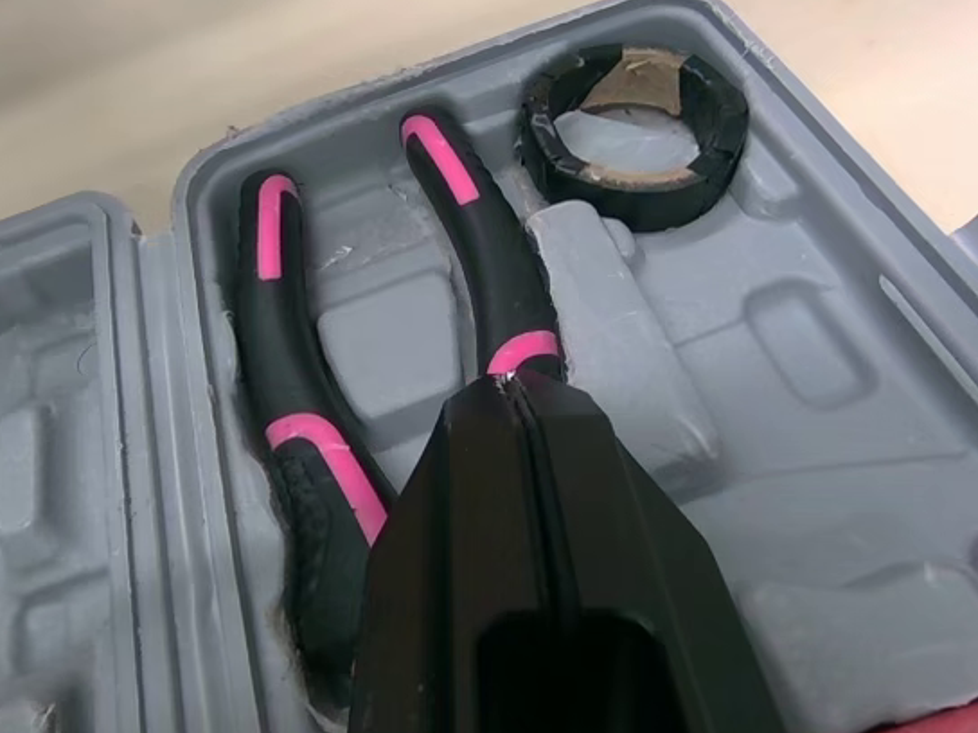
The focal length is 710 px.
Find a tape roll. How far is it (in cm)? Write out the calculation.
Location: (604, 78)
Endpoints: (526, 95), (734, 166)
Span in the image = √((734 - 526)² + (166 - 95)²) = 220 px
Actual span ≈ 4.2 cm
Depth = focal length · actual span / span in the image = 710 · 4.2 / 220 = 13.6 cm
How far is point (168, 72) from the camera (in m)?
0.201
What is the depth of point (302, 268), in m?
0.138
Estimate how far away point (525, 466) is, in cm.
7.1
